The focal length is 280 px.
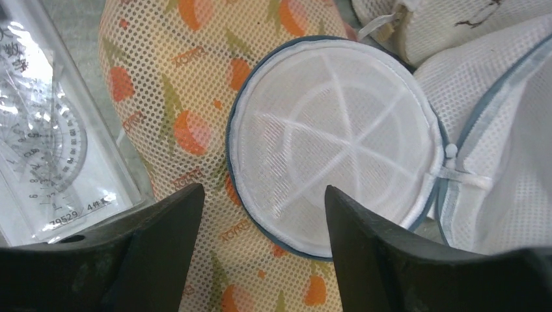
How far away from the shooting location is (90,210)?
0.193 m

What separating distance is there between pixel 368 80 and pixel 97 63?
195mm

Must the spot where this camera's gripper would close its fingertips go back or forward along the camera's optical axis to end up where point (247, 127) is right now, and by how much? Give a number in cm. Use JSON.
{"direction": "forward", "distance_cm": 3.2}

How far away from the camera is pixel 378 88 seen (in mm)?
201

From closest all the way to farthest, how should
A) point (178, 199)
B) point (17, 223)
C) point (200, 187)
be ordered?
point (178, 199)
point (200, 187)
point (17, 223)

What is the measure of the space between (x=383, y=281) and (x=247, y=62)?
0.165 m

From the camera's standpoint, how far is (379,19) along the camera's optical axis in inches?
8.83

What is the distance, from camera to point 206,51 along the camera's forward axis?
0.185 metres

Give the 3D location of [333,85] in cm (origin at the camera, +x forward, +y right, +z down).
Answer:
(19.1, 4.0, -4.9)

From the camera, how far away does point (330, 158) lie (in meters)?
0.191

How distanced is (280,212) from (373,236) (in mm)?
108

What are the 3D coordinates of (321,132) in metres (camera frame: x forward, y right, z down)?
(0.188, 0.031, -0.017)

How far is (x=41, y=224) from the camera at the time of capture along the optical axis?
18.5 centimetres

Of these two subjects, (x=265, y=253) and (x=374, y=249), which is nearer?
(x=374, y=249)

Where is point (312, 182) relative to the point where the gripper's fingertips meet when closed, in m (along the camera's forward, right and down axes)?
(0.041, 0.031, -0.001)

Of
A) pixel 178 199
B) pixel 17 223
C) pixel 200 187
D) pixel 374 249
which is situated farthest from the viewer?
pixel 17 223

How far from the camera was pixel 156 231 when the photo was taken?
91mm

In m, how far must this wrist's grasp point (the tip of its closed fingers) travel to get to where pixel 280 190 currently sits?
0.038

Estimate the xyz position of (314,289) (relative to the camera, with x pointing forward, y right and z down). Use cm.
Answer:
(20.0, 2.8, 9.4)

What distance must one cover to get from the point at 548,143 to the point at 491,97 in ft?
0.338

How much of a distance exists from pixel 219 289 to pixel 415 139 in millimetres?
177

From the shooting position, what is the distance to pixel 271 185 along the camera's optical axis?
185mm

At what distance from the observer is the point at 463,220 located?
0.198m

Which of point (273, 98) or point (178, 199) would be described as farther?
point (273, 98)

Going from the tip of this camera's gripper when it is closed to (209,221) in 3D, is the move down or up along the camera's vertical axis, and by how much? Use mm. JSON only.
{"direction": "down", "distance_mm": 24}

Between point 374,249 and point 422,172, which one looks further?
point 422,172
